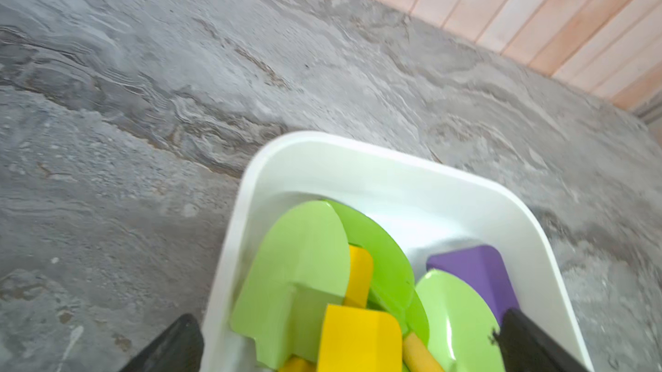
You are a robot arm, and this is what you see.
Tell me the along-axis distance from the gripper's tips to the yellow shovel. Answer in a sentence.
The along-axis distance from the fingertips to the yellow shovel works out to 4.3 centimeters.
Which horizontal and vertical shift centers the end effector on the yellow shovel? Answer in a sentence.
Relative to where the gripper currently aims, the yellow shovel lies 0.5 centimeters to the right and 8.8 centimeters down.
